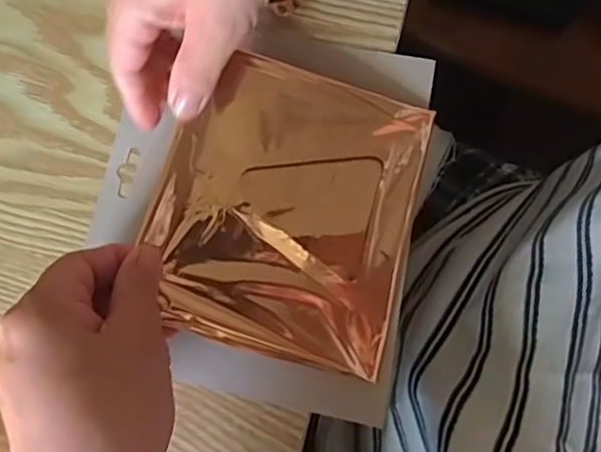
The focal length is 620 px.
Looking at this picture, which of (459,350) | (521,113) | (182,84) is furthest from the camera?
(521,113)

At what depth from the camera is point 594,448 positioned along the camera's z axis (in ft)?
0.88

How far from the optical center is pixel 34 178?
1.070ft

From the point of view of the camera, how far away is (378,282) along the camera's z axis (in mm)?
322

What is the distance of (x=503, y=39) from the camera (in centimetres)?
73.2

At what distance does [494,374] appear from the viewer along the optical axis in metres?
0.35

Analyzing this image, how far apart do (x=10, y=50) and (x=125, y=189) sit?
109mm

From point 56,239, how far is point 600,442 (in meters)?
0.26

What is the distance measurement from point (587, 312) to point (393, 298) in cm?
9.0

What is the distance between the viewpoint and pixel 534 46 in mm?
738

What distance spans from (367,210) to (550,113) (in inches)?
20.34

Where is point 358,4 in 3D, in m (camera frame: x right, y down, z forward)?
(0.033, -0.131, 0.354)

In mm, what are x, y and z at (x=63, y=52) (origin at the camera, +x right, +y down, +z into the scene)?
(-136, -100, 338)

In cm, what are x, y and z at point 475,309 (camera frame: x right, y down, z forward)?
(10.4, 4.7, 39.6)

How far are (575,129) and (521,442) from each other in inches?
20.93

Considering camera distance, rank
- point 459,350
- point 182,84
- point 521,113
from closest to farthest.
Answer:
point 182,84
point 459,350
point 521,113

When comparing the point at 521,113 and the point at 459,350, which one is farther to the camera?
the point at 521,113

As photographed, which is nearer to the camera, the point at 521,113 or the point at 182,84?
the point at 182,84

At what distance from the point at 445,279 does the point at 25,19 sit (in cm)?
31.5

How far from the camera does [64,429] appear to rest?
0.22 m

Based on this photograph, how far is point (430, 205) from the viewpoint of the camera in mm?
519

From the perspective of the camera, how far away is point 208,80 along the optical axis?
0.907ft
